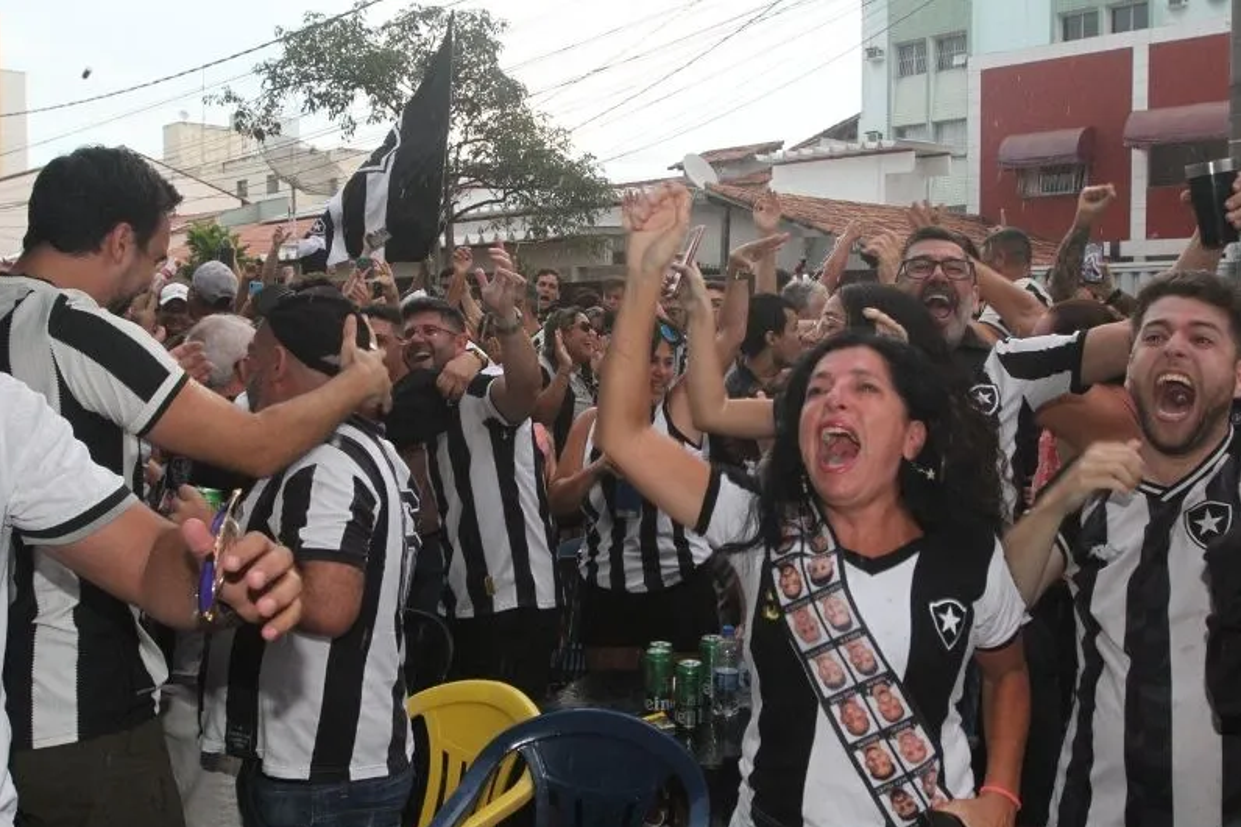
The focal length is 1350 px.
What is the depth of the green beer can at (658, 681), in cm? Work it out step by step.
Endpoints: (658, 641), (658, 712)
Physical span ≈ 22.8 cm
Span in the image = 712 - 641 = 71 px
Distance = focal length * physical span / span in the image = 1350 * 22.8 / 71 = 433.5 cm
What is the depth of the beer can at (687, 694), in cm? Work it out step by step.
Endpoints: (690, 658), (686, 730)
Physical span ≈ 22.6 cm
Span in the image = sqrt((690 - 686)^2 + (730 - 658)^2) = 72 px
Distance = focal length * physical span / span in the image = 1350 * 22.6 / 72 = 423.8 cm
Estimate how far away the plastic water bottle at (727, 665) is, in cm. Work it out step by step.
Endpoints: (723, 626), (728, 716)
Physical span ≈ 28.7 cm
Span in the image = sqrt((728 - 723)^2 + (716 - 626)^2) = 90 px
Distance = focal length * physical span / span in the image = 1350 * 28.7 / 90 = 430.5 cm
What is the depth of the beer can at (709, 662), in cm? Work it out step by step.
Endpoints: (716, 633), (709, 697)
Physical span ≈ 21.3 cm
Span in the image = sqrt((716 - 709)^2 + (697 - 633)^2) = 64 px
Distance = focal length * physical span / span in the image = 1350 * 21.3 / 64 = 449.3 cm
